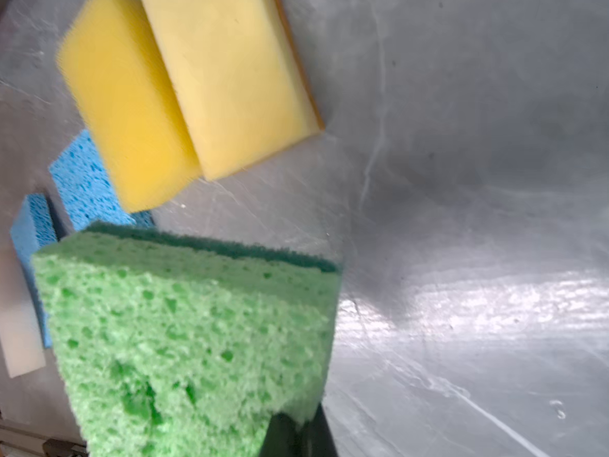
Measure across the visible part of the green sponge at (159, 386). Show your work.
Real size ≈ 6.7 cm
Edges: (59, 371), (316, 410)
Size in pixels = √((316 - 59)² + (410 - 371)²) = 260 px
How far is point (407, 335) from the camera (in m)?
0.18
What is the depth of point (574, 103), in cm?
12.8
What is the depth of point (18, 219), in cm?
33.1
